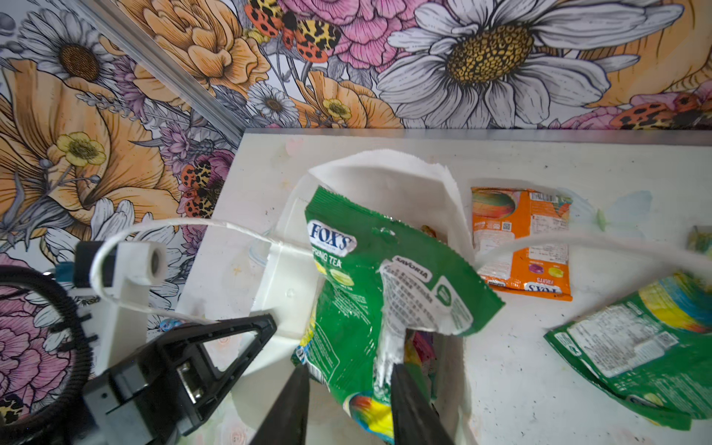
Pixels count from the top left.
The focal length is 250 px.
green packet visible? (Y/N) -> Y.
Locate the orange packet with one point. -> (x=520, y=238)
